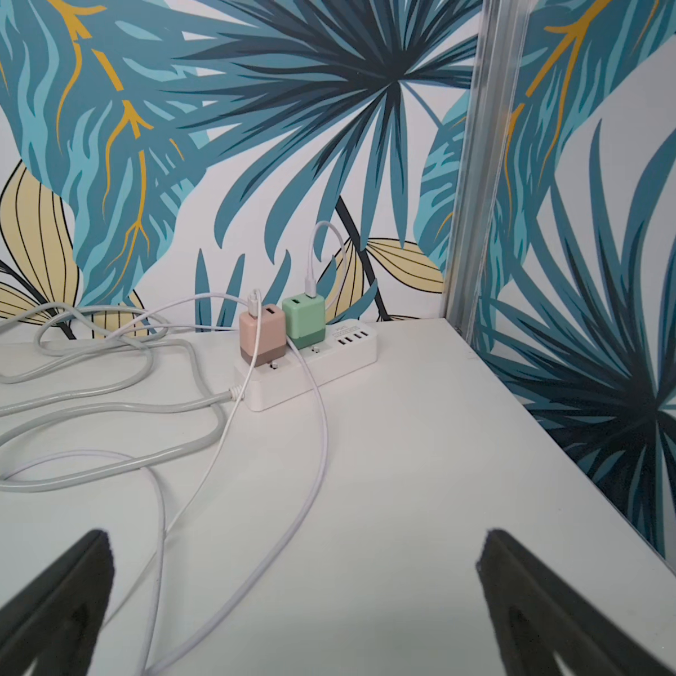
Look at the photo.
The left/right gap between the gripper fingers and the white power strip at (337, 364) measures 4.2 cm right.
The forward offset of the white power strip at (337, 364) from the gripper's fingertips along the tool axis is 27.8 cm.
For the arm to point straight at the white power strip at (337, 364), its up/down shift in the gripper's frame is 11.5 cm down.
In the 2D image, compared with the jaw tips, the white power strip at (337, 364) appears higher.
